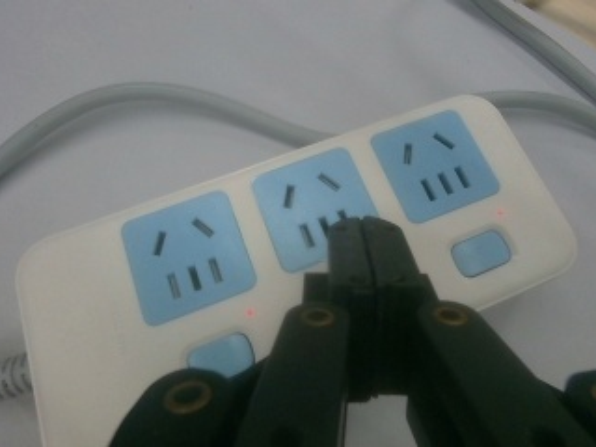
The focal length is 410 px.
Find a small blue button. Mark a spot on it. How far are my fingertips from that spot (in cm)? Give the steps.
Where the fingertips would meet: at (357, 247), depth ≈ 11.2 cm
Small blue button: at (481, 254), depth ≈ 12.7 cm
Ahead = object depth - fingertip depth = 12.7 - 11.2 = 1.5 cm
Right of the fingertips ≈ 4.0 cm
Down from the fingertips ≈ 0.3 cm
Total distance = √(ahead² + right² + down²) = √(1.5² + 4.0² + 0.3²) = 4.3 cm
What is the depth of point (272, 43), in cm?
18.8
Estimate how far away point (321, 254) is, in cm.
12.5
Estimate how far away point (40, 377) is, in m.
0.111
